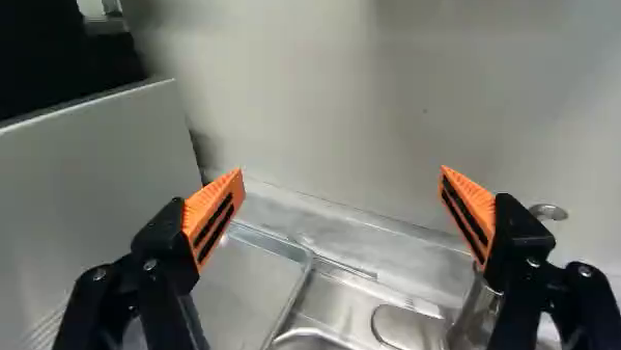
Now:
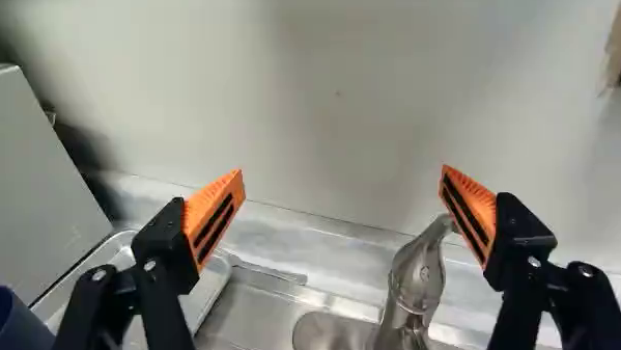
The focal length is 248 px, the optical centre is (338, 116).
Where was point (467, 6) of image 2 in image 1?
[542, 49]
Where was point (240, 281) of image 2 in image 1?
[318, 273]
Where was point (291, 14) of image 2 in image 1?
[395, 50]
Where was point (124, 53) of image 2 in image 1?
[249, 75]
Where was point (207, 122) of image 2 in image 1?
[306, 131]
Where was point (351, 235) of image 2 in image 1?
[423, 238]
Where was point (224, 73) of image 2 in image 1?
[329, 93]
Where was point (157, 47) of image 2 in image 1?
[278, 71]
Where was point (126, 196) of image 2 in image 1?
hidden
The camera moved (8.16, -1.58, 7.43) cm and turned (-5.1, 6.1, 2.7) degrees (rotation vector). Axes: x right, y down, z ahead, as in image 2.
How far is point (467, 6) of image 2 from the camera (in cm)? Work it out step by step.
Match in image 1: (542, 49)
Lens distortion: small
Without the rotation = (542, 49) rotated by (5.1, -6.1, -2.7) degrees = (503, 22)
Parallax in x = 503 - 467 = 36 px
Pixels from centre = 503 - 338 = 165 px
Depth = (focal length × move right - pixels from centre × move ahead) / parallax = (248 × 8.16 - 165 × 7.43) / 36 = (2023.68 - 1225.95) / 36 = 797.73 / 36 = 22.2 cm
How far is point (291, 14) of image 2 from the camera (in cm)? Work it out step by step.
Match in image 1: (395, 50)
Lens distortion: small
Without the rotation = (395, 50) rotated by (5.1, -6.1, -2.7) degrees = (365, 25)
Parallax in x = 365 - 291 = 74 px
Pixels from centre = 365 - 338 = 27 px
Depth = (focal length × move right - pixels from centre × move ahead) / parallax = (248 × 8.16 - 27 × 7.43) / 74 = (2023.68 - 200.61) / 74 = 1823.07 / 74 = 24.6 cm
